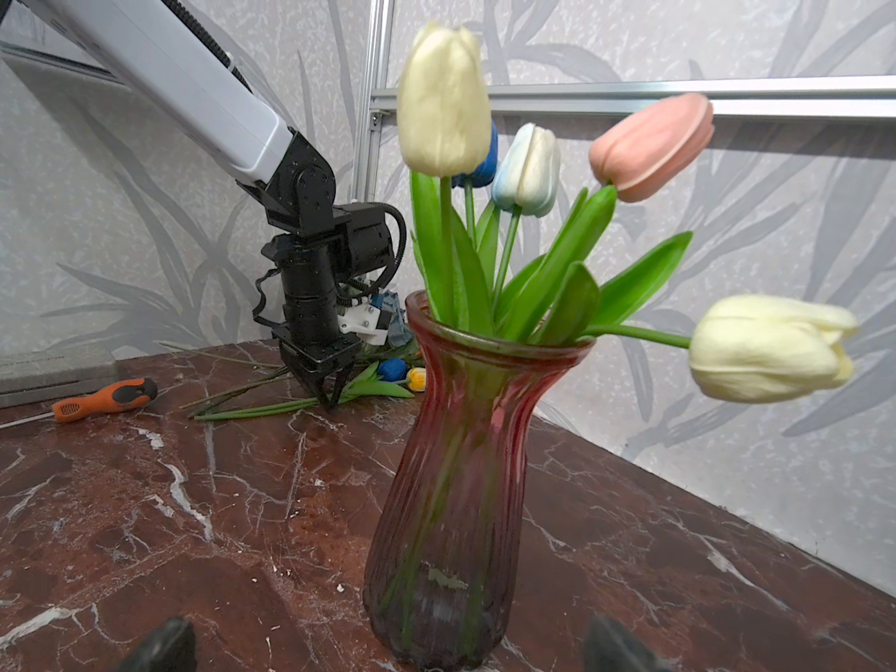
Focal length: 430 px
Prompt: After a horizontal flip of the picture, would the cream tulip at pixel <766, 351> sit further to the right or left than the vase?
Response: left

Prompt: If you subtract the horizontal image position of the vase from that of the pink tulip at pixel <650, 146>, measured from the left edge, is the result positive?
Response: yes

Prompt: Which side of centre, right or left, is the only one the pink tulip at pixel <650, 146> is absent from?
Response: left

Prompt: Suppose you list the objects from nearest to farthest relative to the camera. Is the cream tulip at pixel <766, 351> listed later than the vase?
Response: no

Prompt: If a flash went off at the camera, which object would its light reach last, the cream tulip at pixel <766, 351> or the vase?
Response: the vase

Prompt: Where should a text box go to avoid covering the cream tulip at pixel <766, 351>, left or right?
Response: left

